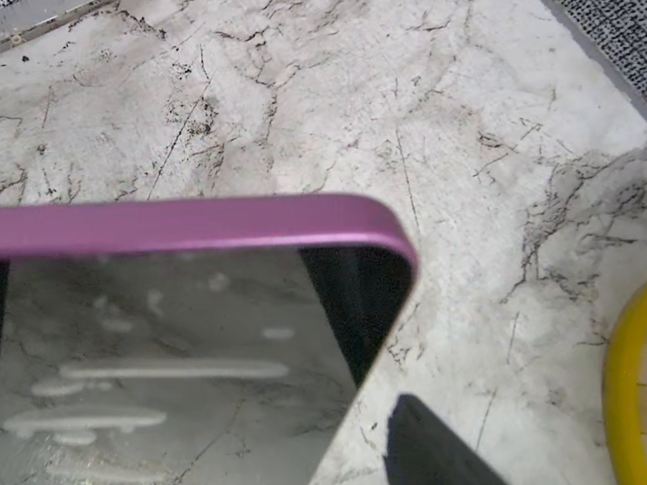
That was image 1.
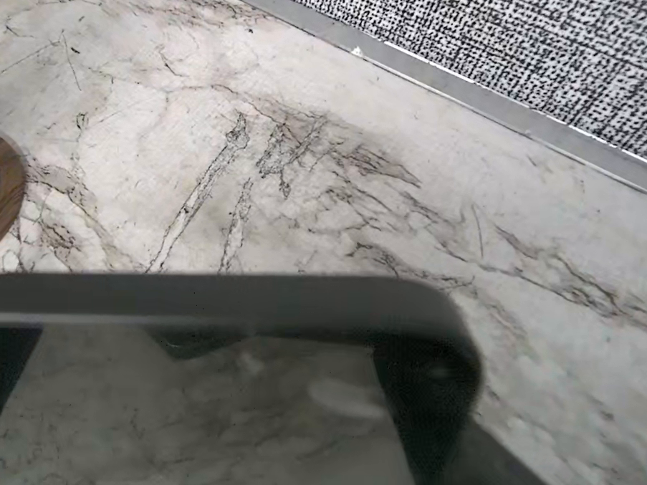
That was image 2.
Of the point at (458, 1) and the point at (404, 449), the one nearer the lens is the point at (404, 449).
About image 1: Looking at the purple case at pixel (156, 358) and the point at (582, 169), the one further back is the point at (582, 169).
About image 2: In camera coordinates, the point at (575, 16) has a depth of 305 mm.
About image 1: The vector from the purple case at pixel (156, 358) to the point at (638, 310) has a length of 268 mm.
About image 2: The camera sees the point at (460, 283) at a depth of 266 mm.
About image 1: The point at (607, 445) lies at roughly 274 mm from the camera.
